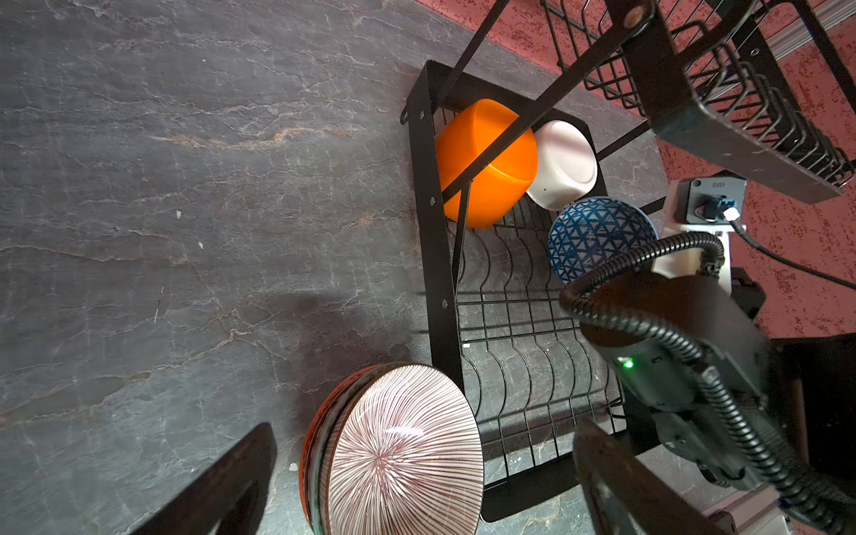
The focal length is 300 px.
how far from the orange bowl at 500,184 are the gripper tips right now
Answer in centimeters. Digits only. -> 24.2
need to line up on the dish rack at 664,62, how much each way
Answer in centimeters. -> 10.5 right / 10.3 up
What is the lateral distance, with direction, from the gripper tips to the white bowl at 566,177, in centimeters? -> 17.6 right
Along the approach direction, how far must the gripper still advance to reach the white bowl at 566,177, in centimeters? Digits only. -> 31.6
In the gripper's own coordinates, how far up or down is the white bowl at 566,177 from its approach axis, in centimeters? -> 1.1 up
